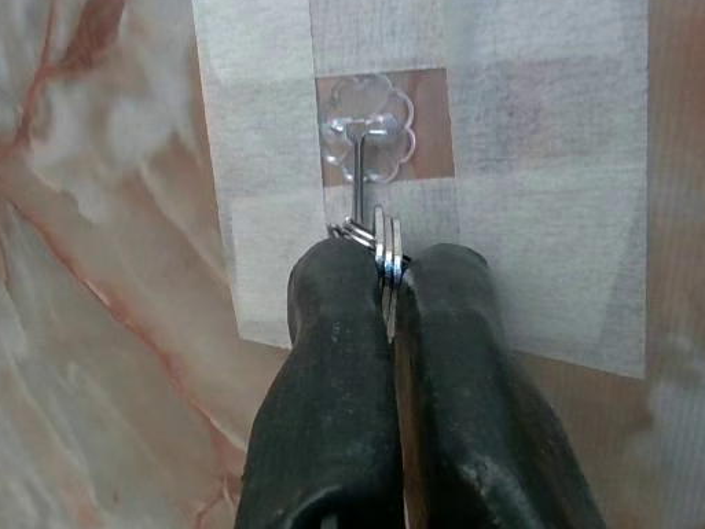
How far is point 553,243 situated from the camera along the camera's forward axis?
0.11 m

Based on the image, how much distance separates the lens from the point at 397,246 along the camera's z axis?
0.363 ft

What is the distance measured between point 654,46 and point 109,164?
15.1 centimetres

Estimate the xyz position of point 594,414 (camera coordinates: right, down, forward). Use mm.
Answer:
(50, 31, 117)

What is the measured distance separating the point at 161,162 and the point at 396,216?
0.08m

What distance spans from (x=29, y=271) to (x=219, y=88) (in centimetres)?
13.1

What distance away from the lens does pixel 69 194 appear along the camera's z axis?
18.9cm

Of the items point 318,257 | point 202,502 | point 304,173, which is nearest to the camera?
point 318,257

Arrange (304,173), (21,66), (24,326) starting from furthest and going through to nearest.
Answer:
(24,326), (21,66), (304,173)

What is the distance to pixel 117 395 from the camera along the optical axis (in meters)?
0.21

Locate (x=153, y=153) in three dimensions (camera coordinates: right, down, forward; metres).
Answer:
(-0.058, -0.032, 0.161)

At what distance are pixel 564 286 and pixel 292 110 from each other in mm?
72

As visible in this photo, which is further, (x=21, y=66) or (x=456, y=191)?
(x=21, y=66)

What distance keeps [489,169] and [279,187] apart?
0.05m

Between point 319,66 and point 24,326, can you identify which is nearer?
point 319,66

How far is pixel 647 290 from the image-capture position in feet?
0.34

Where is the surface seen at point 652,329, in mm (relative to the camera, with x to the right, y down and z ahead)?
(57, 12, 106)

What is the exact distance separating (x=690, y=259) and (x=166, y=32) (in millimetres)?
132

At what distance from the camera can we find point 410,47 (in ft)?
0.37

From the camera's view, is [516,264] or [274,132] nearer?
[516,264]

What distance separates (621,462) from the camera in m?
0.12

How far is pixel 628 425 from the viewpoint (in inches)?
4.49

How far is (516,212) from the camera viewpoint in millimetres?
112
